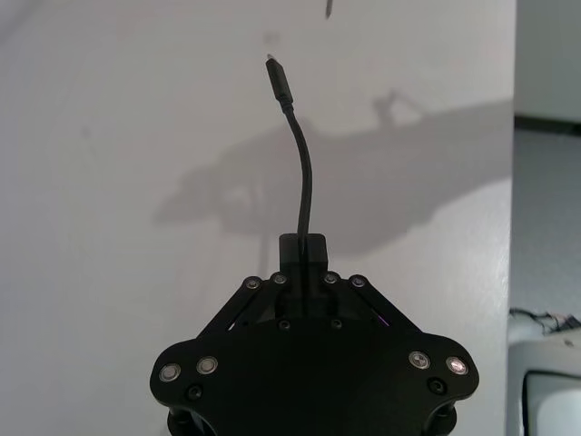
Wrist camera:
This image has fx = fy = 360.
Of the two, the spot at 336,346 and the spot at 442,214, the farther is the spot at 442,214.
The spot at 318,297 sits 159 mm from the camera.
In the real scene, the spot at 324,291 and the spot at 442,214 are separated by 109 mm, point to point.
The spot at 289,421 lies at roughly 98 mm from the camera.
